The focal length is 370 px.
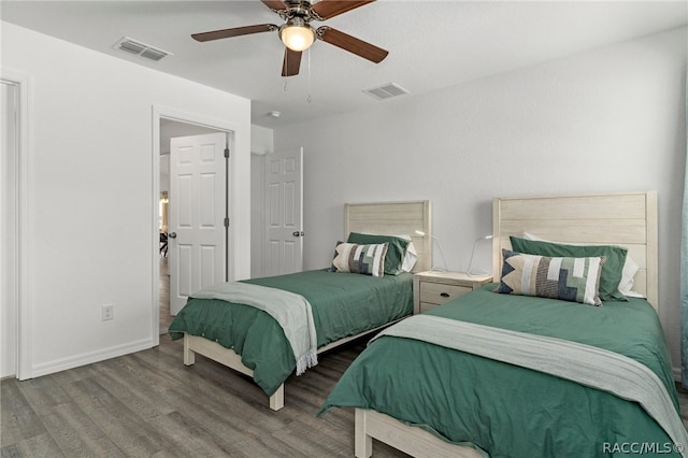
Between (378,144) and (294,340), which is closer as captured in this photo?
(294,340)

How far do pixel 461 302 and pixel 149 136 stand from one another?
295 cm

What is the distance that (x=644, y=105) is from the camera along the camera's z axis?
275 cm

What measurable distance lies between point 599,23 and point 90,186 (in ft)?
12.9

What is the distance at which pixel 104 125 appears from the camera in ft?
10.0

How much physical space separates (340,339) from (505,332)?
4.41 feet

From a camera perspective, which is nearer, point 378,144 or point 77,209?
point 77,209

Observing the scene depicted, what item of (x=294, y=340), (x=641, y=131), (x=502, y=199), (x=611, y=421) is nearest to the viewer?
(x=611, y=421)

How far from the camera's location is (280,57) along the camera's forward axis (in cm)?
310

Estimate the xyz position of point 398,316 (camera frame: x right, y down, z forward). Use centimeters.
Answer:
(49, 79, 338)

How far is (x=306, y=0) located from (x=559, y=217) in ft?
8.13

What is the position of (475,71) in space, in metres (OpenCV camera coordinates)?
(1.19, -1.42, 3.38)

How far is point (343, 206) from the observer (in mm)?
4648

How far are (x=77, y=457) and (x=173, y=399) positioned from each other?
0.60 m

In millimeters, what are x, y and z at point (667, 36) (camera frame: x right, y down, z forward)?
(2305, -1377, 2674)

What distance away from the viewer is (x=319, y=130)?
16.0 feet

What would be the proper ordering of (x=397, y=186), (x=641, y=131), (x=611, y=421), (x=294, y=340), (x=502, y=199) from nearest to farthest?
(x=611, y=421), (x=294, y=340), (x=641, y=131), (x=502, y=199), (x=397, y=186)

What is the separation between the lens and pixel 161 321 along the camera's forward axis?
4164mm

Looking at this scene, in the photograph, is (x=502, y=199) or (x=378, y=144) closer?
(x=502, y=199)

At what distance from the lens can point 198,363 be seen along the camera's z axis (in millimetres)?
2938

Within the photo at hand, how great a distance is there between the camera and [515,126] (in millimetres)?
3355

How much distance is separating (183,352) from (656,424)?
317cm

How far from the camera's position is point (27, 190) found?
2666 mm
